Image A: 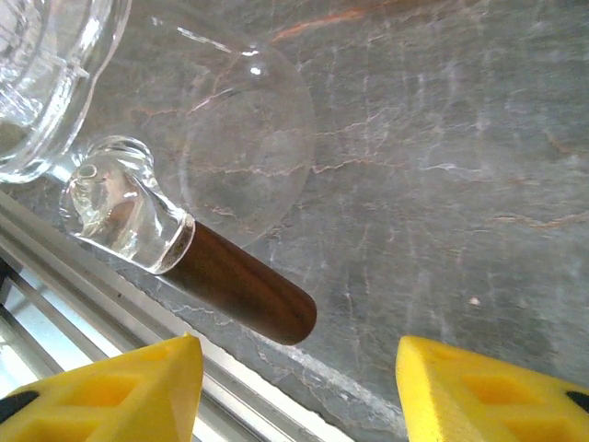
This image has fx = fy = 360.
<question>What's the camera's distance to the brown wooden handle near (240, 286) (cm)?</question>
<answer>11 centimetres</answer>
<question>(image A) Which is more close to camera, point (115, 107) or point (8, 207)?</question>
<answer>point (115, 107)</answer>
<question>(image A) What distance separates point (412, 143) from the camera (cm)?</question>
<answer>16 centimetres</answer>
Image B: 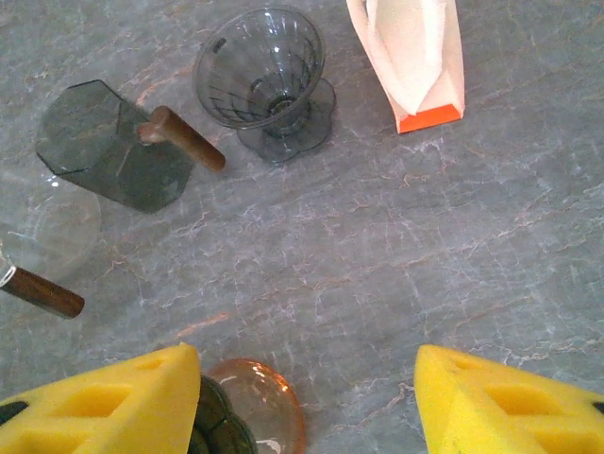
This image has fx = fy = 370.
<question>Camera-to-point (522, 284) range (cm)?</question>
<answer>27 centimetres</answer>
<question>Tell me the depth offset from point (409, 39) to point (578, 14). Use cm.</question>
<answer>6 centimetres</answer>
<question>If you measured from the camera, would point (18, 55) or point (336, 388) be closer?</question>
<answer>point (336, 388)</answer>
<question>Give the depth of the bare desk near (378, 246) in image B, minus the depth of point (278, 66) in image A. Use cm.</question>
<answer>9 centimetres</answer>
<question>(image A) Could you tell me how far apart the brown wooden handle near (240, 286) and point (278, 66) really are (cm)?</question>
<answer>14 centimetres</answer>
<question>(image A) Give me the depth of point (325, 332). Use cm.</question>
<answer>17 centimetres</answer>
